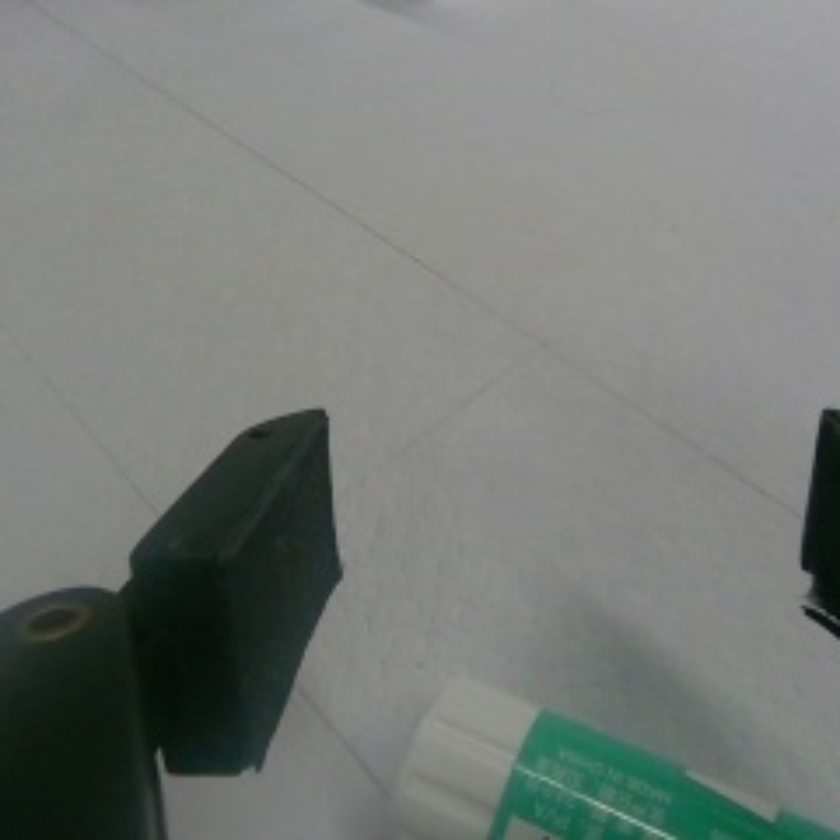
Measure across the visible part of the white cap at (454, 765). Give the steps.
Real size ≈ 1.4 cm
Edges: (410, 747), (504, 787)
Apparent size = √((504 − 410)² + (787 − 747)²) = 102 px
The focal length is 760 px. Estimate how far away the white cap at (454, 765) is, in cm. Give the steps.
Depth = focal length × real size ÷ apparent size = 760 × 1.4 ÷ 102 = 10.4 cm
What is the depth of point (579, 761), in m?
0.104
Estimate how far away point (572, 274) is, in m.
0.209
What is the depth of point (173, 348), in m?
0.193
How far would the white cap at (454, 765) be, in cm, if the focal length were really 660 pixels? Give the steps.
Depth = focal length × real size ÷ apparent size = 660 × 1.4 ÷ 102 = 9.1 cm
